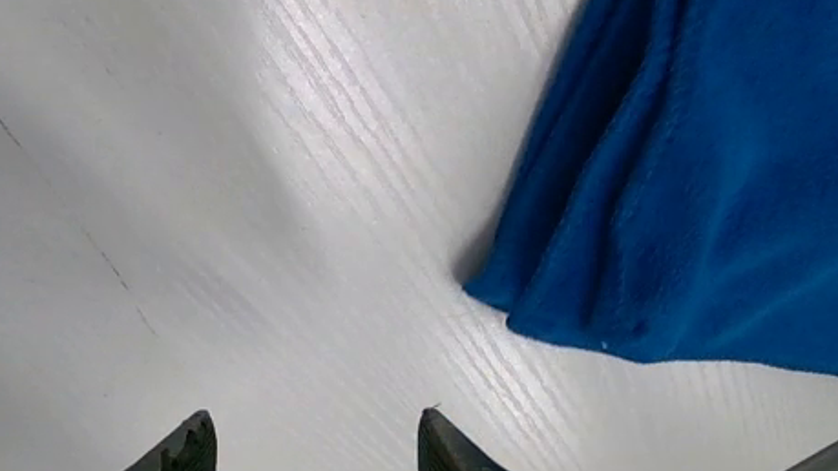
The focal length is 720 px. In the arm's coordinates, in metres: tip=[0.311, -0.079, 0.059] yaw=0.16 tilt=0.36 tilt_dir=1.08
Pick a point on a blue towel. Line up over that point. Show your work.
Blue towel: pixel (703, 210)
Where the gripper would land: (272, 302)
Gap right in the image ≈ 0.105 m
Gap up in the image ≈ 0.027 m
Image right, in the arm's axes = (cos(yaw), sin(yaw)) = (cos(0.16), sin(0.16)) = (0.987, 0.159)
Image up, in the arm's axes = (-sin(yaw), cos(yaw)) = (-0.159, 0.987)
Move = gap right · image right + gap up · image up = 0.105 · (0.987, 0.159) + 0.027 · (-0.159, 0.987) = (0.099, 0.043) m
Goal = tip + move = (0.311, -0.079) + (0.099, 0.043) = (0.410, -0.036) m
Distance to move = √(0.099² + 0.043²) = 0.108 m
Lined up before the move (within 0.02 m)? 0.108 ≥ 0.02, so no
